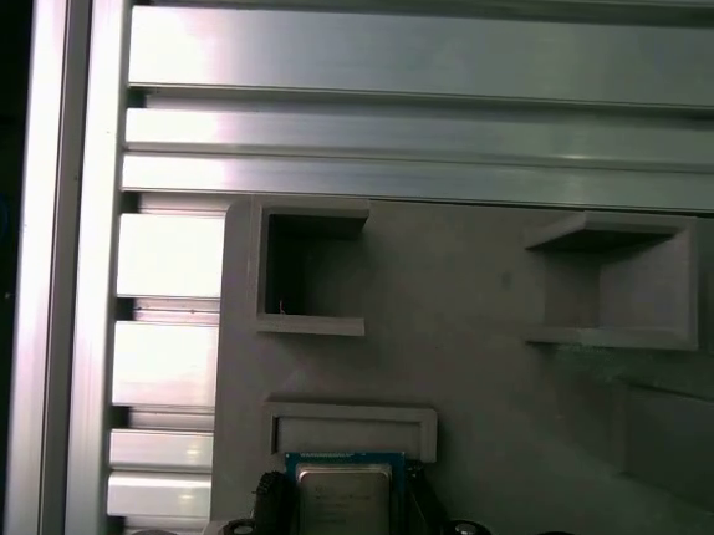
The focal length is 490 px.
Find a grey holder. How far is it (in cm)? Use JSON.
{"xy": [621, 270], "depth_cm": 15.6}
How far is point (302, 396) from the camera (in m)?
0.169
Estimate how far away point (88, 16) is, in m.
0.184
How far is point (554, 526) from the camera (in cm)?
16.8
